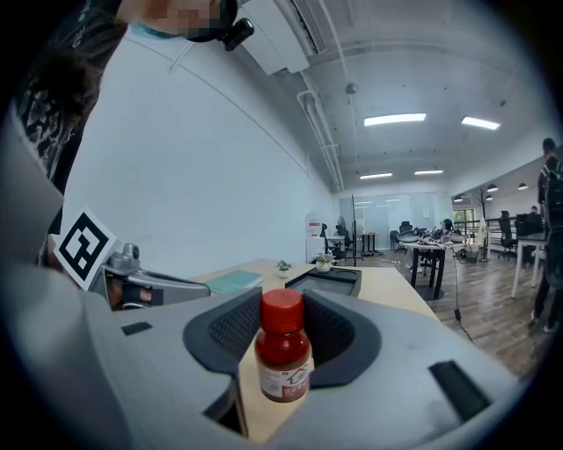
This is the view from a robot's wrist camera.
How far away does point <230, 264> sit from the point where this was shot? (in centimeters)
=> ~90.3 cm
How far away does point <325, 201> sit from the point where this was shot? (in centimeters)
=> ~430.2 cm
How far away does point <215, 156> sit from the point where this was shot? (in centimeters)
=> ~85.6 cm
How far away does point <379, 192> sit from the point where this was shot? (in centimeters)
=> ~475.5 cm
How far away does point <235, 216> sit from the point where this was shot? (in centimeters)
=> ~100.2 cm
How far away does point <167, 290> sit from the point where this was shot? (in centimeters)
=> ~11.0 cm
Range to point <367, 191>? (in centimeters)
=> ~498.5 cm
